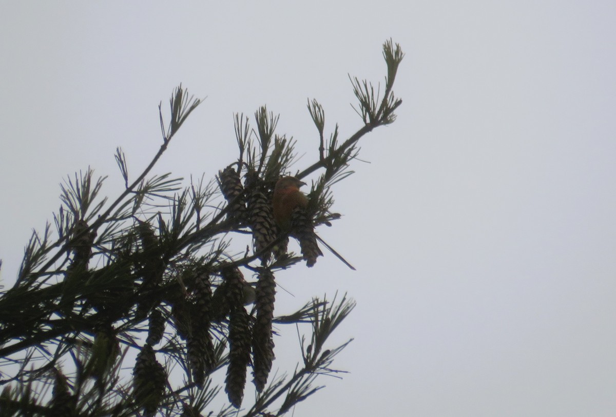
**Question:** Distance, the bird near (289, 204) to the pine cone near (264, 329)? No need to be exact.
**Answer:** 154 mm

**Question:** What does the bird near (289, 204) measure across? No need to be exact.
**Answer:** 45 mm

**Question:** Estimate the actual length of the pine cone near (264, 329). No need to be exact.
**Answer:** 143 mm

